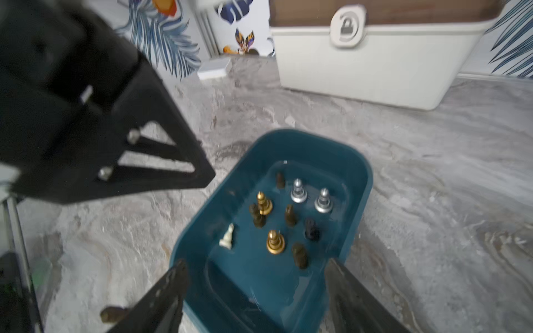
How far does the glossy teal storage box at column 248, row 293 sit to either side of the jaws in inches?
0.5 inches left.
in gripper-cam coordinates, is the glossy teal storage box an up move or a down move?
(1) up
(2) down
(2) down
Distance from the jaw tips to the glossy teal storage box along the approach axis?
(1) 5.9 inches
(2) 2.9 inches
(2) 2.9 inches
